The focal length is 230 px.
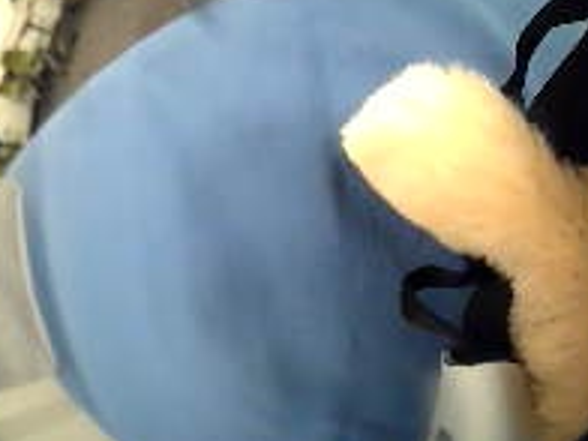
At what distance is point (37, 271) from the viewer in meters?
0.191

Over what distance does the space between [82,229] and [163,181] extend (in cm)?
10.7

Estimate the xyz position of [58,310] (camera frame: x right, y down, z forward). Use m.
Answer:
(-0.256, 0.130, 0.182)

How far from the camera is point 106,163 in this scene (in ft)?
0.398

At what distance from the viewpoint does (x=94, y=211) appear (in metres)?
0.132

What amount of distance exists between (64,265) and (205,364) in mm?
175

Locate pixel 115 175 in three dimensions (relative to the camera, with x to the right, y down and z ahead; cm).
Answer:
(-11.4, -2.4, 12.0)

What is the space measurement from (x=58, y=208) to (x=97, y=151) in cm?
9.8

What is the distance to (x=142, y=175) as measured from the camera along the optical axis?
113 mm

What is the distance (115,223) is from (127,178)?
3.4 cm

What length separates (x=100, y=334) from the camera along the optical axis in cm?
15.5

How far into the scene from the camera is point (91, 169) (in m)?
0.128

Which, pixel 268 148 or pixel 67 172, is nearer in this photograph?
pixel 268 148

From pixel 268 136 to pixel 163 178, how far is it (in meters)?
0.063

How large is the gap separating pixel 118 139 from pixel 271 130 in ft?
0.352

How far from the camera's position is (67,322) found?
0.177m

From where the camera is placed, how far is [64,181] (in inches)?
5.64

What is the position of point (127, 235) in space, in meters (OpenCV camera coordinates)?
(-0.101, 0.015, 0.123)

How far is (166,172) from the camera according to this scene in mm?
108
